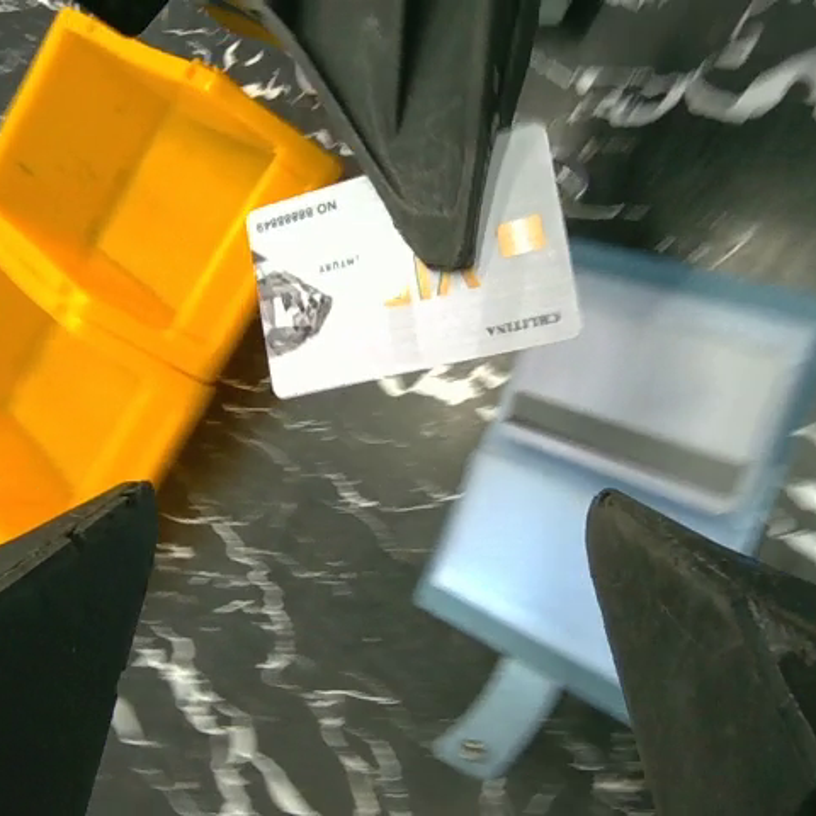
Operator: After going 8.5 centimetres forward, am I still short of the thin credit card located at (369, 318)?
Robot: No.
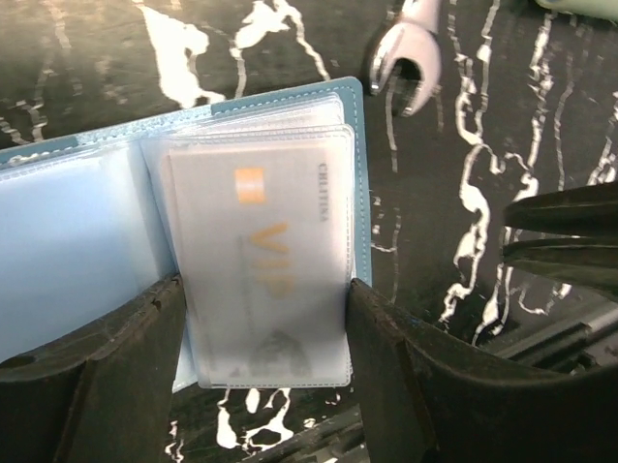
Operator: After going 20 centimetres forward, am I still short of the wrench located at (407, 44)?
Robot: No.
